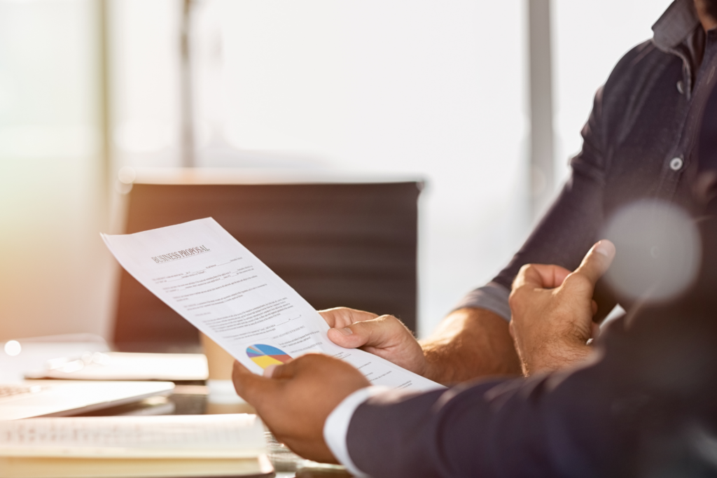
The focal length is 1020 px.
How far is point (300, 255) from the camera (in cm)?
149.7
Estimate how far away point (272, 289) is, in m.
0.896
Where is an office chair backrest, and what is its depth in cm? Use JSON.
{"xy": [288, 242], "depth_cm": 150.2}
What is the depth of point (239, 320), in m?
0.862
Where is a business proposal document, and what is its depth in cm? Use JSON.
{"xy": [239, 301], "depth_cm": 87.2}
